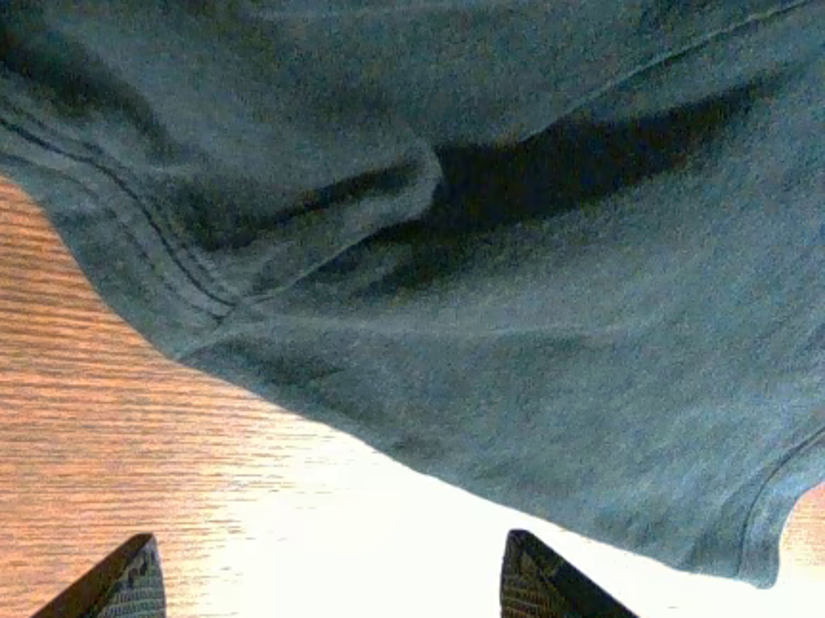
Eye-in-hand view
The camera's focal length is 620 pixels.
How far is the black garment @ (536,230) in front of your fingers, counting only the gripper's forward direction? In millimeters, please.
67 millimeters
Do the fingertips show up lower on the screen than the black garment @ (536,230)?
yes
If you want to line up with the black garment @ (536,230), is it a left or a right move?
right
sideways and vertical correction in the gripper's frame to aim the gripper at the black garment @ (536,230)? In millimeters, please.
right by 46 millimeters, up by 34 millimeters
